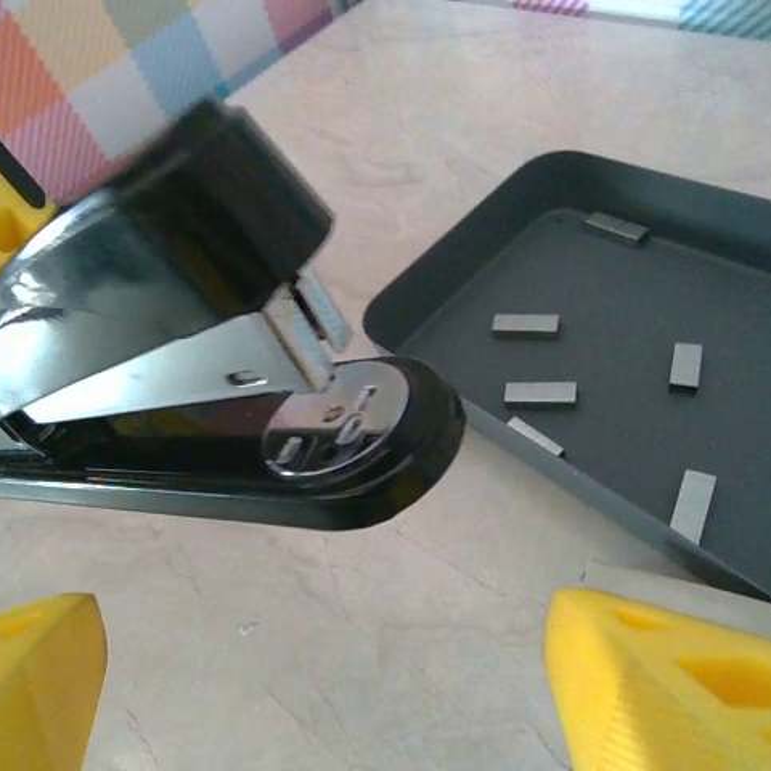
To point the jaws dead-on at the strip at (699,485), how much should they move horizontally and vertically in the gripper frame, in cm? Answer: Right 17.0cm; down 9.0cm
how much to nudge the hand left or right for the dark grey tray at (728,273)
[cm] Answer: Right 22.8cm
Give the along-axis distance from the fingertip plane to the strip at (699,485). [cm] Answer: 16.4cm
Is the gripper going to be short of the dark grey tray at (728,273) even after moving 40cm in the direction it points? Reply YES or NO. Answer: NO
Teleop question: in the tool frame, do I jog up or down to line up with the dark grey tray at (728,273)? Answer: Down
